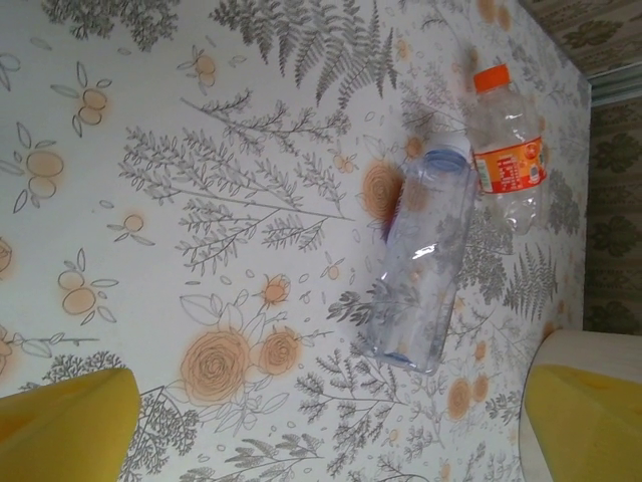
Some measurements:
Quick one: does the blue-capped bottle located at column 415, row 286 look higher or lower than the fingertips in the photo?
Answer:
higher
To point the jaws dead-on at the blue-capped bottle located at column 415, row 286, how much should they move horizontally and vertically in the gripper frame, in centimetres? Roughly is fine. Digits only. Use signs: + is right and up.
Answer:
+6, -7
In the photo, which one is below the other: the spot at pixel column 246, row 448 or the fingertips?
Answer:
the spot at pixel column 246, row 448
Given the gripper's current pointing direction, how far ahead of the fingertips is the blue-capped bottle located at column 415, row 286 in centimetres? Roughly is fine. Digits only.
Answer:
15
